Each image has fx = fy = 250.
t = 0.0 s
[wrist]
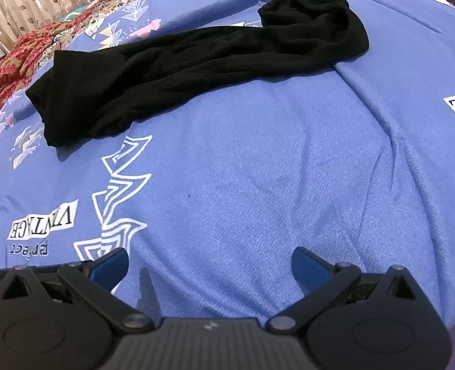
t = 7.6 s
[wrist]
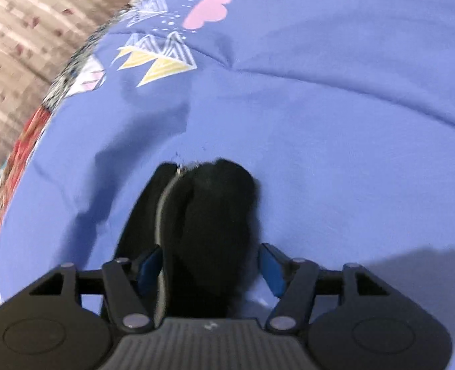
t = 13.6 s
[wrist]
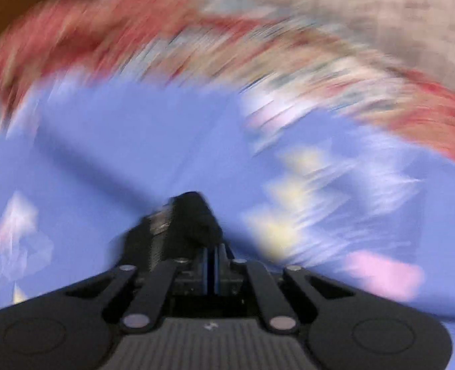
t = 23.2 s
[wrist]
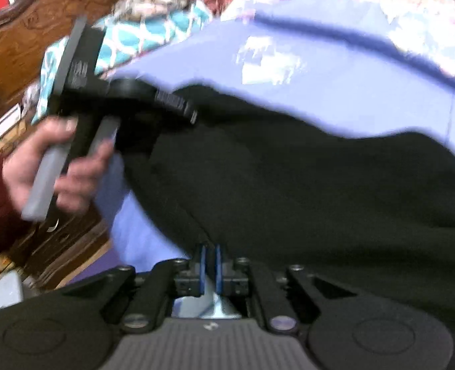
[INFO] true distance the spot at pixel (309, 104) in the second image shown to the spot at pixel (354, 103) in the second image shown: 1.4 inches.
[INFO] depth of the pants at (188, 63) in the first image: 12.1 inches.
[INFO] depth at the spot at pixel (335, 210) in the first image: 5.9 inches.
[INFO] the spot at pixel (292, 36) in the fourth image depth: 21.7 inches.
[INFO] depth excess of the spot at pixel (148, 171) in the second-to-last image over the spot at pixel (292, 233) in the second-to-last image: 1.9 inches.
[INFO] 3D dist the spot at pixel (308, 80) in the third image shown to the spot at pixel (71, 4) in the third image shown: 31.8 inches.
